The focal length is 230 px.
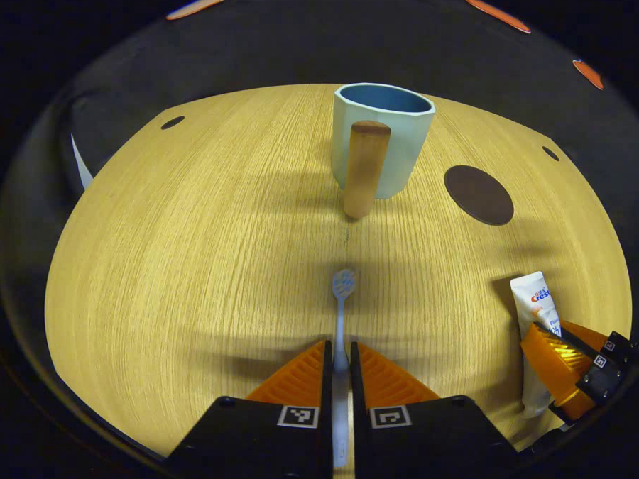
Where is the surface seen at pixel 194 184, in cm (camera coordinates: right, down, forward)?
(-15.0, -7.5, 23.6)

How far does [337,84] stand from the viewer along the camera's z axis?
386 millimetres

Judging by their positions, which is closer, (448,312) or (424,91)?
(448,312)

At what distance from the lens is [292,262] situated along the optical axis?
17.6 cm

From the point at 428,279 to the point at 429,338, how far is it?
0.174 feet

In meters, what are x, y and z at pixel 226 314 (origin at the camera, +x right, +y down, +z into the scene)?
(-0.072, 0.064, 0.155)

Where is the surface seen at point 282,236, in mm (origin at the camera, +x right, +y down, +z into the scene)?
(-31, -3, 189)

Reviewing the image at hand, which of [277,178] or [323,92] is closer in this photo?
[277,178]

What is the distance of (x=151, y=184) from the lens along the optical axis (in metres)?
0.254

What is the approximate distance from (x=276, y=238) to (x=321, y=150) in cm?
13.8

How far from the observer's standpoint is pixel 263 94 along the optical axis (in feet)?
1.232

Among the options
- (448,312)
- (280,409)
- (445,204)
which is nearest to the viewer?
(280,409)

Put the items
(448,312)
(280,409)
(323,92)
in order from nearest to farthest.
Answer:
(280,409), (448,312), (323,92)

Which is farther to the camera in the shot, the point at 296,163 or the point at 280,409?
the point at 296,163

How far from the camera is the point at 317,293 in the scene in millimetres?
162

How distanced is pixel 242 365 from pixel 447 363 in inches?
5.98

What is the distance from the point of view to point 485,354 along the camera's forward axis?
123mm

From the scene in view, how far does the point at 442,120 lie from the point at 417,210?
0.272m

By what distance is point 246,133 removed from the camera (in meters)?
0.286

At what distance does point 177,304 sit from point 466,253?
0.260 metres

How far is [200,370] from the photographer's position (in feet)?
0.427

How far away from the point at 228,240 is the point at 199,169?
0.470 ft

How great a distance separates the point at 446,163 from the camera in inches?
9.52
